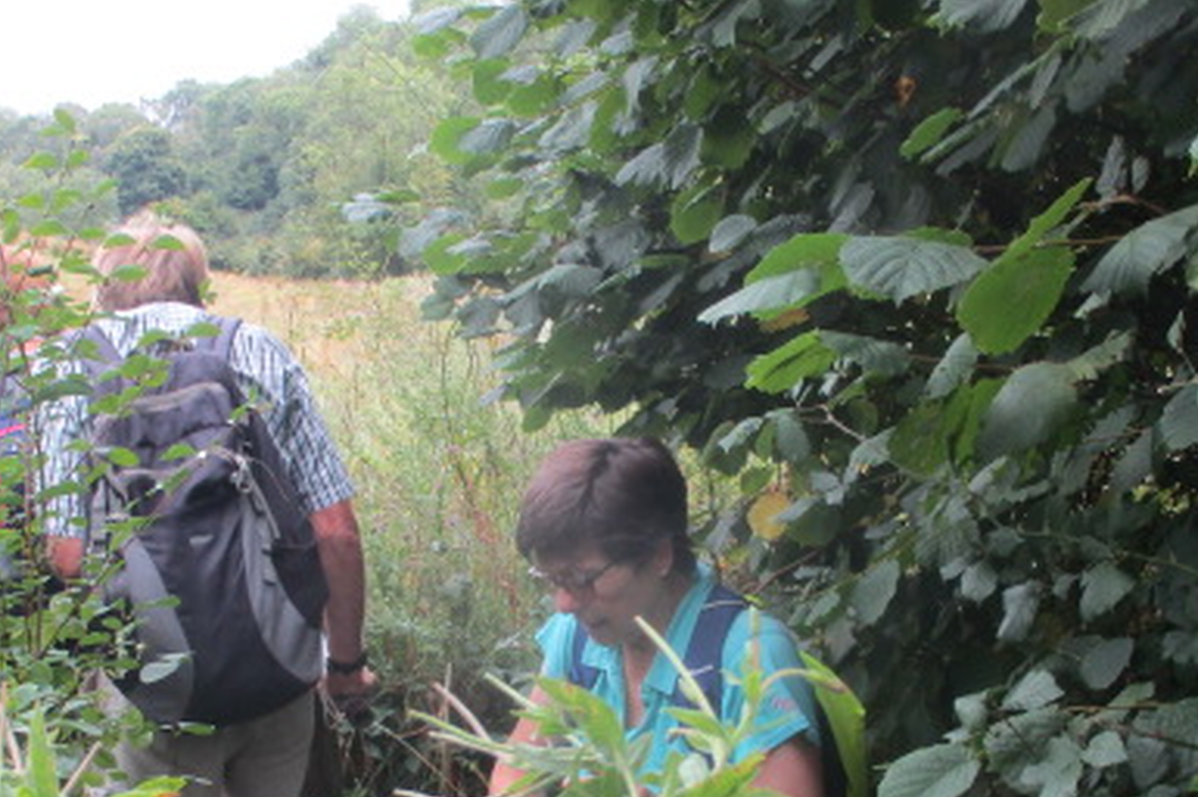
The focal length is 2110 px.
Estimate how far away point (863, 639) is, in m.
2.572
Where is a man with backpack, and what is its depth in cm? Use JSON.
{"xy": [206, 549], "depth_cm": 325.7}
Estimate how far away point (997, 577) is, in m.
2.284
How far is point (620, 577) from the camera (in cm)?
276.9
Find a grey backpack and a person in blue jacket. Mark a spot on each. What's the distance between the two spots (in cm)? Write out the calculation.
Grey backpack: pixel (203, 540), depth ~ 326.0 cm
Person in blue jacket: pixel (614, 652), depth ~ 281.2 cm
Gap across the image ~ 63.6 cm
Depth gap = 326.0 - 281.2 = 44.8 cm
Total distance = sqrt(gap across the image**2 + depth gap**2) = sqrt(63.6**2 + 44.8**2) = 77.8 cm
